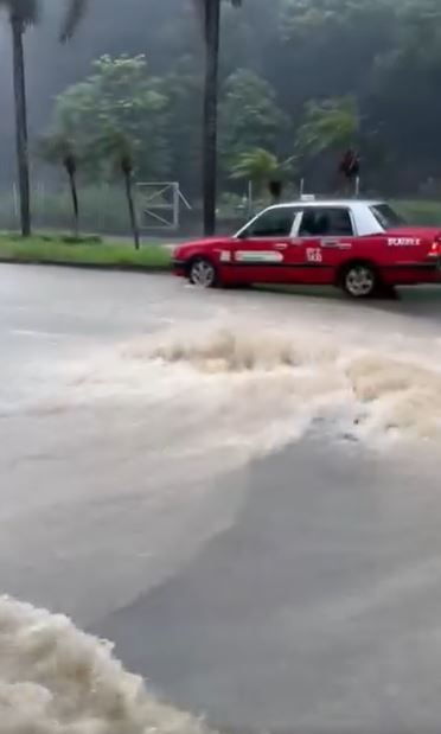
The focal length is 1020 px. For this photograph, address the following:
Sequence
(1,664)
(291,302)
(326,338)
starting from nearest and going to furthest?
(1,664), (326,338), (291,302)

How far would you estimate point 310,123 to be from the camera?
1116 inches

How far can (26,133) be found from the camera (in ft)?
83.6

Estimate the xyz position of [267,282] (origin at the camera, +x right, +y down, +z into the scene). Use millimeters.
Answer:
(685, -1232, 14930)

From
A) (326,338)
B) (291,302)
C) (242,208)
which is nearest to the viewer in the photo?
(326,338)

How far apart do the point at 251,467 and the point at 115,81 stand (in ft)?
92.5

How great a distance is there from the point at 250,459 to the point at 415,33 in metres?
27.9

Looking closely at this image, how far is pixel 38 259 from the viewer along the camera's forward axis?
21312 mm

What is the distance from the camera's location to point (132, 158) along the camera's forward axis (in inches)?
888

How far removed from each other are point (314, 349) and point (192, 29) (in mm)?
28010

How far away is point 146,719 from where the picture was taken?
3.31 metres

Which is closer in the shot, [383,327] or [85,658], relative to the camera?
[85,658]

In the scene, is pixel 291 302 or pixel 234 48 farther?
pixel 234 48

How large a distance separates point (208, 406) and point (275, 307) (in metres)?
5.70

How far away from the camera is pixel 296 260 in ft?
46.8

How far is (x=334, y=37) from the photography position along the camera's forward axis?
34.2 metres

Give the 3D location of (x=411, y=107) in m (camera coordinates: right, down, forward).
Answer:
(6.12, -8.29, 32.59)

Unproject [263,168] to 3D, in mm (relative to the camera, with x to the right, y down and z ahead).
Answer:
(926, -4236, 21828)

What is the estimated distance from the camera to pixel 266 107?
3112 cm

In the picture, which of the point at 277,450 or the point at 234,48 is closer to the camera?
the point at 277,450

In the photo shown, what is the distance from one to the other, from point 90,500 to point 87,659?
1.91m

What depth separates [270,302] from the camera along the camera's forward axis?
1377 centimetres

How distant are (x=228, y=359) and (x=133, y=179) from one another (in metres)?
16.3
